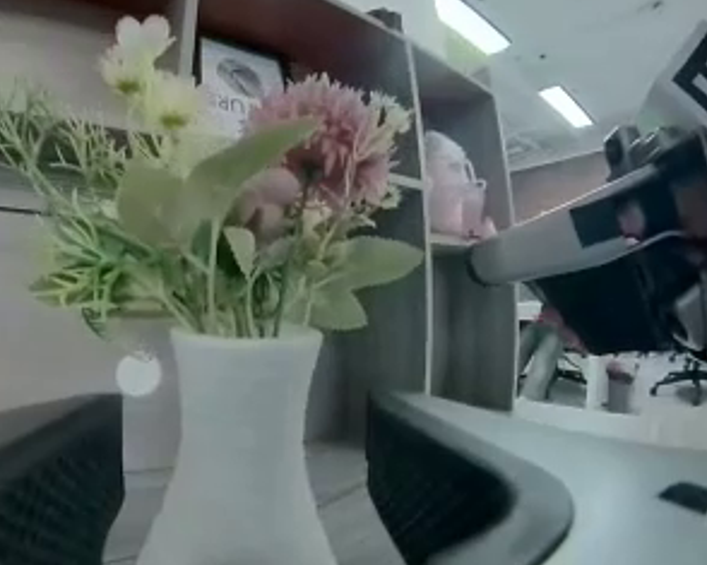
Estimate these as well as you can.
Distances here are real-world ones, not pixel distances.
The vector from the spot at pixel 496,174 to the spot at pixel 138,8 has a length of 24.7 inches.
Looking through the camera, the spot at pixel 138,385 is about 13.1 inches away.
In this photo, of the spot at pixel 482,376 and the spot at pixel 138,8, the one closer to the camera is the spot at pixel 138,8.
